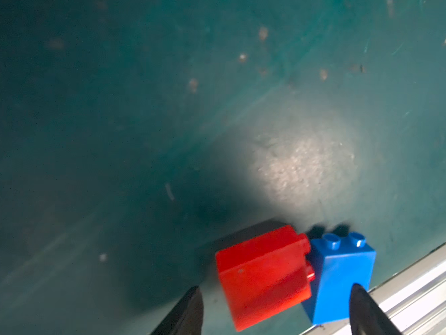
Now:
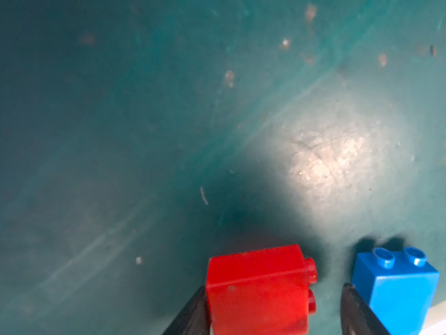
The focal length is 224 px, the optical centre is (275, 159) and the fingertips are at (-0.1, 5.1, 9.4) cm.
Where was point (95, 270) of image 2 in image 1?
[55, 270]
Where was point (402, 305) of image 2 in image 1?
[347, 279]
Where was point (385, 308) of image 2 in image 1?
[333, 283]
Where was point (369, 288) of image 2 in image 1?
[320, 267]
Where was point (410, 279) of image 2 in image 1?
[353, 258]
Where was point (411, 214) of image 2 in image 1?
[354, 204]
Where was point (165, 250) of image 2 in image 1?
[131, 246]
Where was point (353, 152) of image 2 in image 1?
[303, 151]
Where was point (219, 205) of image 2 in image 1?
[184, 200]
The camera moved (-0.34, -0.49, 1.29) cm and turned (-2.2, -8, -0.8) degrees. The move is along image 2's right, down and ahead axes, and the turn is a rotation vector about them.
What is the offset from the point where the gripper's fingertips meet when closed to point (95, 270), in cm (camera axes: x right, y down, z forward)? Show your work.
In image 1: (55, 270)
Lens distortion: small
Corrected for the turn = (55, 270) rotated by (2.2, 8, 0.8) degrees = (111, 245)
Shift in y = 245 - 270 = -25 px
Pixels from centre = 245 - 159 = 86 px
Depth = (focal length × move down - pixels from centre × move ahead) / shift = (224 × (-0.49) - 86 × 1.29) / (-25) = (-109.76 - 110.94) / (-25) = -220.7 / (-25) = 8.8 cm
Right of the camera ≈ -7.1 cm
Down from the camera ≈ 4.1 cm
Offset = (right, down, depth) - fingertips = (-7.1, 4.1, 8.8) - (-0.1, 5.1, 9.4) = (-7.0, -1.0, -0.6) cm
Between the fingers? no
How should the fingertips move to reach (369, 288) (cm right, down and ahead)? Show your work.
In image 1: (320, 267)
Lens distortion: small
Corrected for the turn = (320, 267) rotated by (2.2, 8, 0.8) degrees = (351, 261)
Shift in y = 261 - 288 = -27 px
Pixels from centre = 261 - 159 = 102 px
Depth = (focal length × move down - pixels from centre × move ahead) / shift = (224 × (-0.49) - 102 × 1.29) / (-27) = (-109.76 - 131.58) / (-27) = -241.34 / (-27) = 8.9 cm
Right of the camera ≈ 3.8 cm
Down from the camera ≈ 4.8 cm
Offset = (right, down, depth) - fingertips = (3.8, 4.8, 8.9) - (-0.1, 5.1, 9.4) = (3.9, -0.3, -0.5) cm
Between the fingers? maybe
